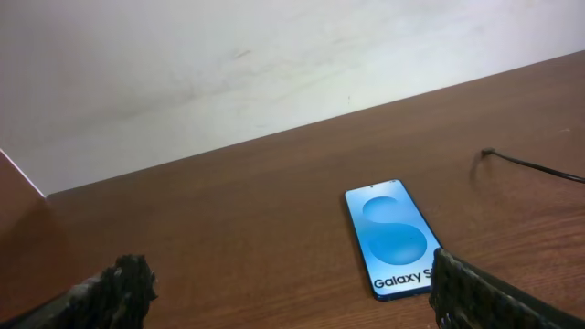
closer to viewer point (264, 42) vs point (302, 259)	Point (302, 259)
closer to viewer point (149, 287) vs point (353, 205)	Point (149, 287)
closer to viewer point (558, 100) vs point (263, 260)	Point (263, 260)
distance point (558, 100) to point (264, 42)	492 millimetres
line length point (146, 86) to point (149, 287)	559 millimetres
